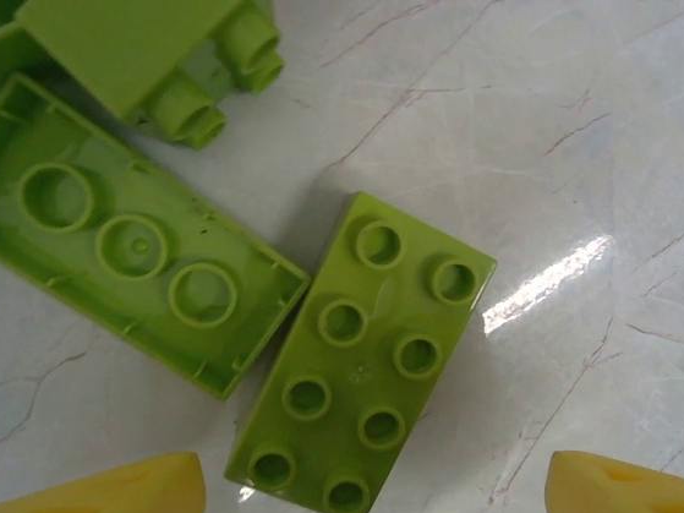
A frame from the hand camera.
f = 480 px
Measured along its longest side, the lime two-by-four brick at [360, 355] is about 6cm.
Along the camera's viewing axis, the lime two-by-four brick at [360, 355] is 9cm out.
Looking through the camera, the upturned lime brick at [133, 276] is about 9cm away.
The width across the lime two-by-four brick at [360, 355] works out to 3cm.
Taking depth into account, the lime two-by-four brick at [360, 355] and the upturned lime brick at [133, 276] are 5cm apart.
